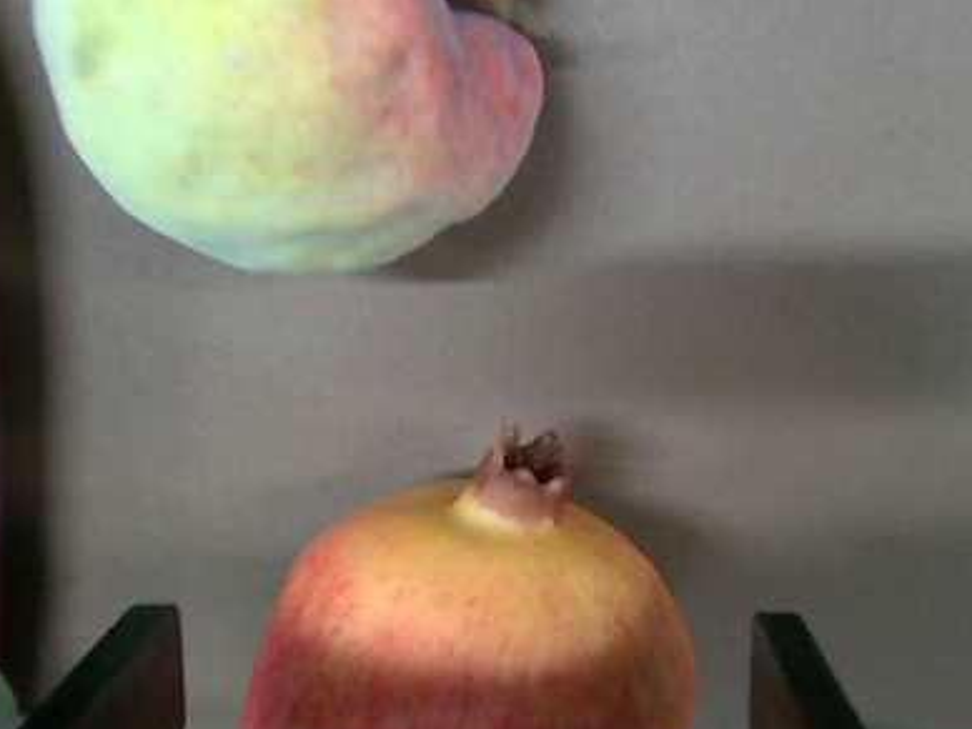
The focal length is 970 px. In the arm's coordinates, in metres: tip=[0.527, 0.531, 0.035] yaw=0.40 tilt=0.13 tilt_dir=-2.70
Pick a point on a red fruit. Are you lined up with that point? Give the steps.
Red fruit: pixel (469, 700)
Spot straight below the gripper: (476, 632)
Error right in the picture ≈ 0.004 m
Error up in the picture ≈ 0.004 m
Picture right, in the arm's axes = (cos(yaw), sin(yaw)) = (cos(0.40), sin(0.40)) = (0.921, 0.389)
Picture up, in the arm's axes = (-sin(yaw), cos(yaw)) = (-0.389, 0.921)
Move = error right * picture right + error up * picture up = 0.004 * (0.921, 0.389) + 0.004 * (-0.389, 0.921) = (0.002, 0.005) m
New position = tip + move = (0.527, 0.531) + (0.002, 0.005) = (0.529, 0.536) m
Distance to move = sqrt(0.002^2 + 0.005^2) = 0.005 m
Lined up (within 0.02 m)? 0.005 < 0.02, so yes
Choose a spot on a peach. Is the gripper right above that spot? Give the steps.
Peach: pixel (274, 88)
Spot straight below the gripper: (476, 632)
Error right in the picture ≈ -0.018 m
Error up in the picture ≈ 0.089 m
Picture right, in the arm's axes = (cos(yaw), sin(yaw)) = (cos(0.40), sin(0.40)) = (0.921, 0.389)
Picture up, in the arm's axes = (-sin(yaw), cos(yaw)) = (-0.389, 0.921)
Move = error right * picture right + error up * picture up = -0.018 * (0.921, 0.389) + 0.089 * (-0.389, 0.921) = (-0.051, 0.075) m
New position = tip + move = (0.527, 0.531) + (-0.051, 0.075) = (0.476, 0.606) m
Distance to move = sqrt((-0.051)^2 + 0.075^2) = 0.091 m
Lined up (within 0.02 m)? 0.091 >= 0.02, so no
